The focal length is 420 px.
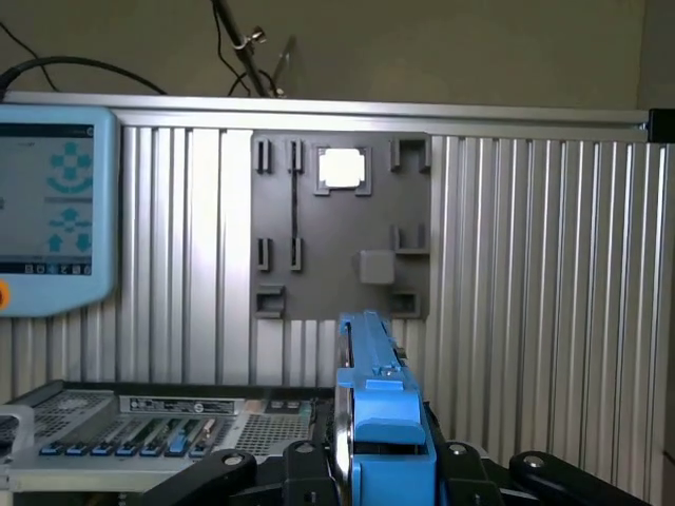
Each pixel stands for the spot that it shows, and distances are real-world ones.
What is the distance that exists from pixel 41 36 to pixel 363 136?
139.9 centimetres

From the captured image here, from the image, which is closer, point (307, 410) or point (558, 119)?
point (307, 410)

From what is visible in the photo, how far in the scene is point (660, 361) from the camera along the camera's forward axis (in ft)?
1.619

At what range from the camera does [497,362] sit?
19.39 inches

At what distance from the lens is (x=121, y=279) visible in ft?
1.583

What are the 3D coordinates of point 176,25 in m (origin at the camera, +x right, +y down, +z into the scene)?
(-0.511, -0.741, 1.311)

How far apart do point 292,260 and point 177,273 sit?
0.453 feet

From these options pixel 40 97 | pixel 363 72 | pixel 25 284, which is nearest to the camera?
pixel 25 284

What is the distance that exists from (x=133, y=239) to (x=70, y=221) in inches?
2.58

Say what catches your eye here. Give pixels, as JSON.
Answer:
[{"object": "disk", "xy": [374, 369]}]

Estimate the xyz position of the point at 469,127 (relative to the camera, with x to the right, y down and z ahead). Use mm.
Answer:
(156, -153, 484)

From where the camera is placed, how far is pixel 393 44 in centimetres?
132.5

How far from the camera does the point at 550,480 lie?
8.9 centimetres

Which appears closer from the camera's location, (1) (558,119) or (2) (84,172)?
(2) (84,172)

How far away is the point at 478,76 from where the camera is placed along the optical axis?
4.375 feet

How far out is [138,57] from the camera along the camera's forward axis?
4.303 ft

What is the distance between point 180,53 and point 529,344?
1.329m

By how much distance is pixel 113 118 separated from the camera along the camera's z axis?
0.445 m
